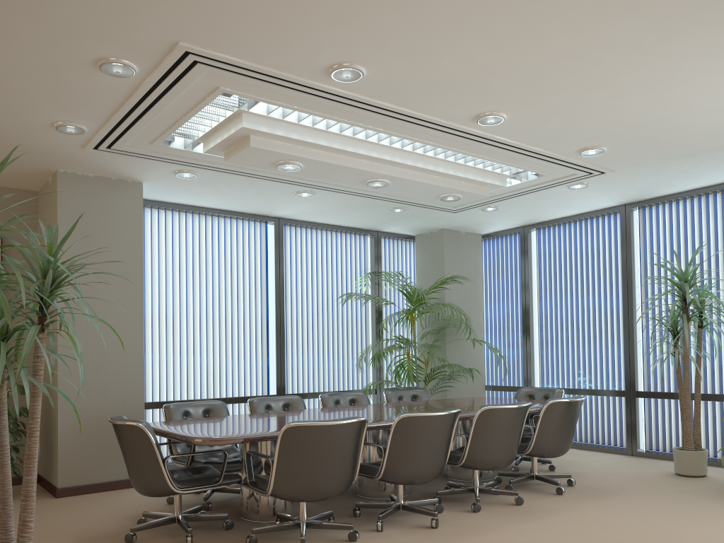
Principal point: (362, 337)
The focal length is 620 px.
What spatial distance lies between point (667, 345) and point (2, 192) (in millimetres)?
7468

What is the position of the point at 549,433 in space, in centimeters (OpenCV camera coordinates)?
(165, 84, 550)

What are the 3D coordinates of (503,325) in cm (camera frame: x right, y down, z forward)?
(210, -18, 925)

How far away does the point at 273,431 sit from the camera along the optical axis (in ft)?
14.1

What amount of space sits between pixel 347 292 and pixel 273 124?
13.6 ft

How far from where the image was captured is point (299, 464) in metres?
3.96

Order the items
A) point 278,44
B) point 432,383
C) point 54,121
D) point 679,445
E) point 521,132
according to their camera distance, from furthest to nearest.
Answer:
point 432,383 → point 679,445 → point 521,132 → point 54,121 → point 278,44

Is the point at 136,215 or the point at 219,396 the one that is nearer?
the point at 136,215

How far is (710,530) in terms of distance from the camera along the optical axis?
172 inches

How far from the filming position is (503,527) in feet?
14.8

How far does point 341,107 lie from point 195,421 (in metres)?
2.70

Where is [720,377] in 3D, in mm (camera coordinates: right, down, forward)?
(3926, 432, 6836)

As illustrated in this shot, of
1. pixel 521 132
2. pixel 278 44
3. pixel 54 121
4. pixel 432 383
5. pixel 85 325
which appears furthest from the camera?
pixel 432 383

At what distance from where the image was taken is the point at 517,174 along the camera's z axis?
6249mm

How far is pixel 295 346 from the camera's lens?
8.19 meters

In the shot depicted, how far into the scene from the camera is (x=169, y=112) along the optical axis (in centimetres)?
450

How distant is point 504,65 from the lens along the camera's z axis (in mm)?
3850

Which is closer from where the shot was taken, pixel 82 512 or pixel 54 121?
pixel 54 121

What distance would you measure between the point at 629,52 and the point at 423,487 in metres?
3.95

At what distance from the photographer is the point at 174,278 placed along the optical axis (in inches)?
284

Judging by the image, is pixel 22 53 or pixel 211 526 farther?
pixel 211 526

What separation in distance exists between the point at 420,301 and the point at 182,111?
14.6 ft

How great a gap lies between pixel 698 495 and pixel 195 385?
5.31 meters
